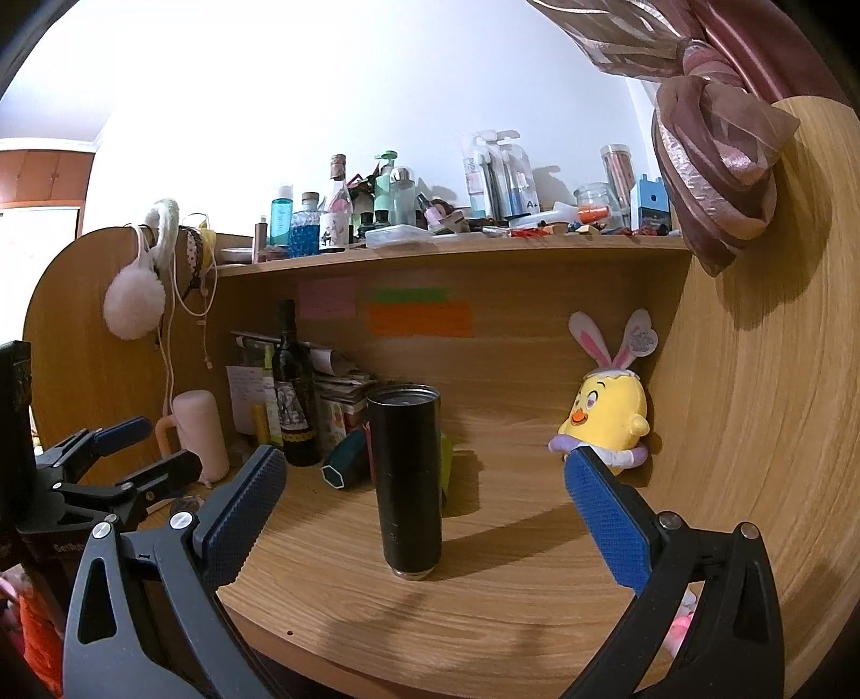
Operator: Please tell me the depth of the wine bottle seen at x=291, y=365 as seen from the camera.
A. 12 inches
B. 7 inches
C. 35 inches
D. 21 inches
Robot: D. 21 inches
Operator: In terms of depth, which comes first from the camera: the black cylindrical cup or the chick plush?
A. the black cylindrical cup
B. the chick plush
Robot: A. the black cylindrical cup
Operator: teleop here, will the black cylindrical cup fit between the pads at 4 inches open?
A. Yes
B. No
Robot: A. Yes
